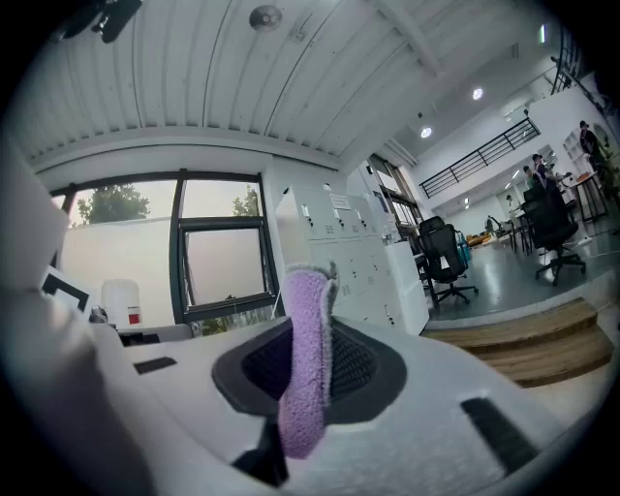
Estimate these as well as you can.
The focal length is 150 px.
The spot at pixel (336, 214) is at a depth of 118 cm.
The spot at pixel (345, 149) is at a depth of 206 cm.
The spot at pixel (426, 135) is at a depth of 389 cm.
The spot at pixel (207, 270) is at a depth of 127 cm.
